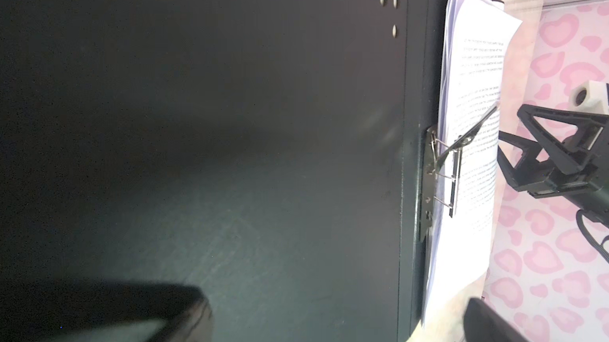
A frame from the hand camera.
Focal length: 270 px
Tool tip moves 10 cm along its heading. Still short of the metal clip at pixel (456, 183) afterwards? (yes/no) yes
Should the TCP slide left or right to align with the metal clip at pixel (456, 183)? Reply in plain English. Right, no doubt.
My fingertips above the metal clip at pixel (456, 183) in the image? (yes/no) No.
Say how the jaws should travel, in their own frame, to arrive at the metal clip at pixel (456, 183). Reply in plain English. It's 12.6 cm to the right, 5.1 cm down and 16.8 cm forward in the gripper's frame.
